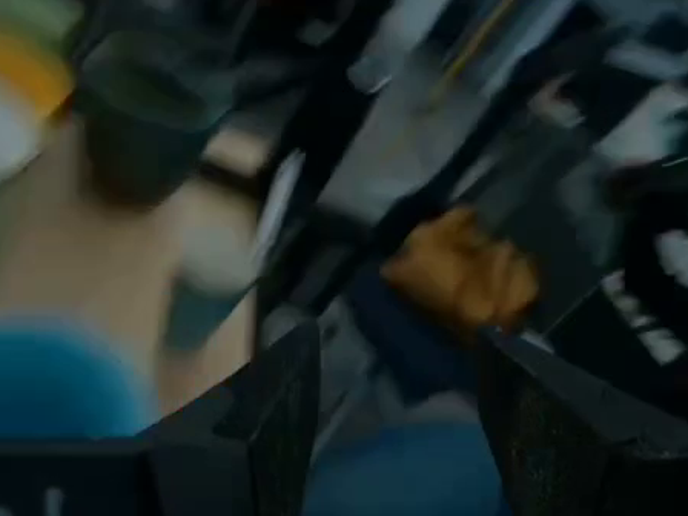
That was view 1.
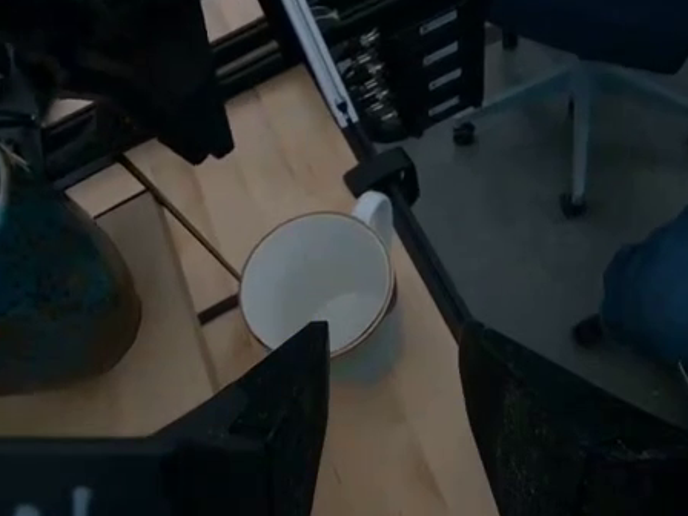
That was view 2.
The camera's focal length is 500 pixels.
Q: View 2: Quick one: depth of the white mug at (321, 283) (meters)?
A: Around 0.307 m.
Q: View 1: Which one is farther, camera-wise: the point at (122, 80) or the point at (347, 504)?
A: It's the point at (347, 504).
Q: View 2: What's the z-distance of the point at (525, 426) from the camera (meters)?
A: Close to 0.075 m.
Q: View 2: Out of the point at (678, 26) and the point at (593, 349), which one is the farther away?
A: The point at (593, 349) is the more distant one.
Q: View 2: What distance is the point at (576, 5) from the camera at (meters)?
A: The depth is 0.875 m.
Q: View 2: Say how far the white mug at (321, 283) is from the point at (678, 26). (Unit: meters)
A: approx 0.847 m
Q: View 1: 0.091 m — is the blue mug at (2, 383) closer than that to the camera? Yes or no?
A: No.
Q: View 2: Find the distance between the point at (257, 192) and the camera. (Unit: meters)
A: I'd estimate 0.486 m.
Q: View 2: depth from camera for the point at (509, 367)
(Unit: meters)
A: Depth: 0.081 m.
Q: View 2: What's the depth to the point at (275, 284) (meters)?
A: Close to 0.307 m.
